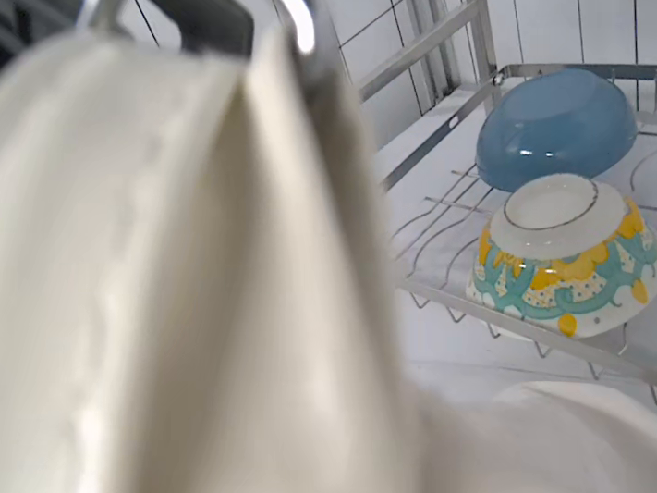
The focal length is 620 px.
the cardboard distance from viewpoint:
no cardboard in this image
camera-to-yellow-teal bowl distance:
37.8 cm
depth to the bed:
can't see any bed
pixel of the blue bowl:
(553,127)
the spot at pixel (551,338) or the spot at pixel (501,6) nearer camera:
the spot at pixel (551,338)
